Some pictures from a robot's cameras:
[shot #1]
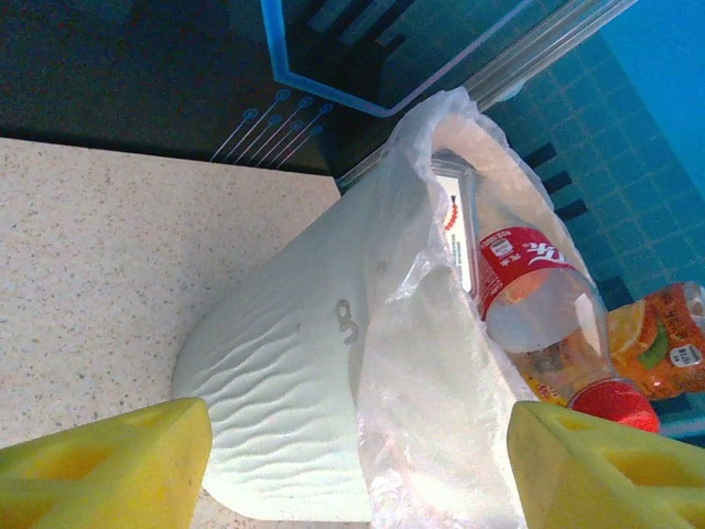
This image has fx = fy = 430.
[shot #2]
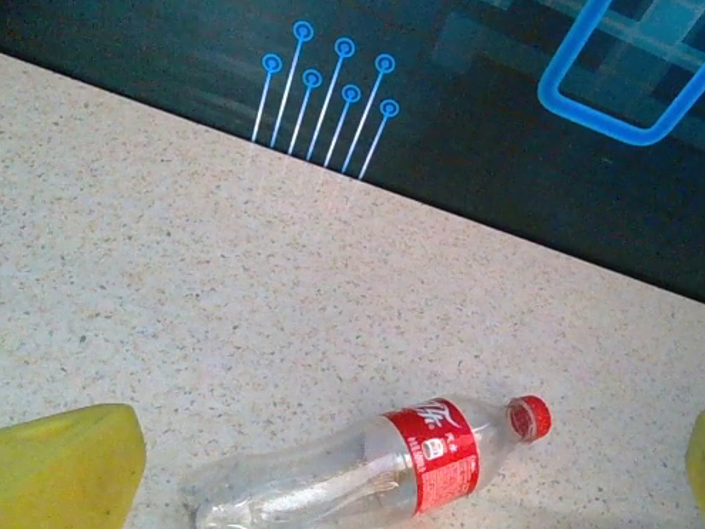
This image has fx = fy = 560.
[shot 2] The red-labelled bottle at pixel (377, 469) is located 0.235 m from the end effector's fingertips.
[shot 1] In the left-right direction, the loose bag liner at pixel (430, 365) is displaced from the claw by 0.030 m to the right.
